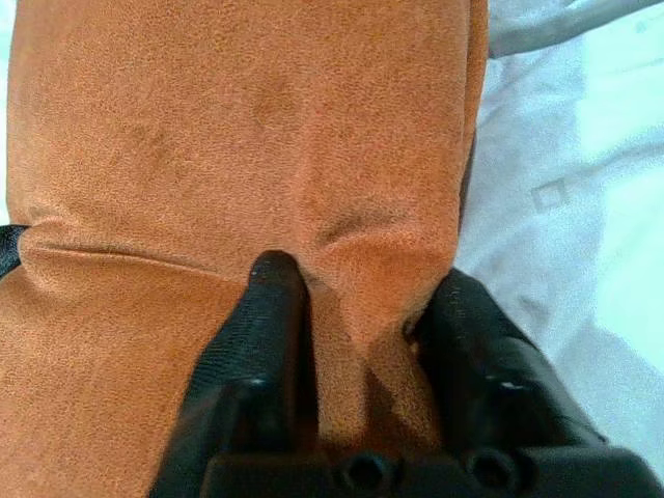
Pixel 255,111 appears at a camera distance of 0.10 metres.
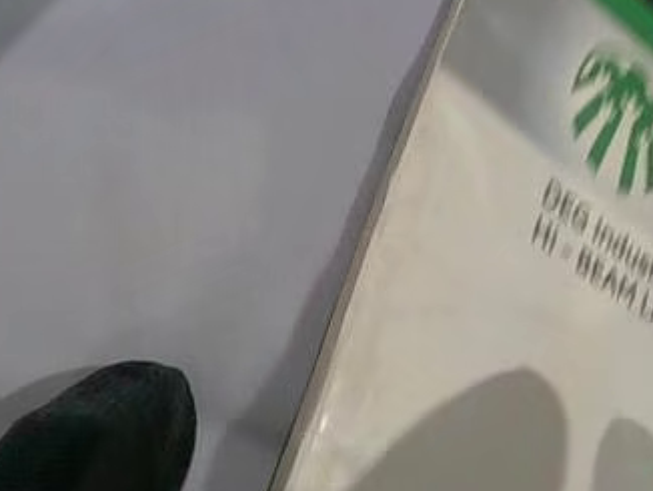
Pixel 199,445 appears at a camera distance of 0.10 metres.
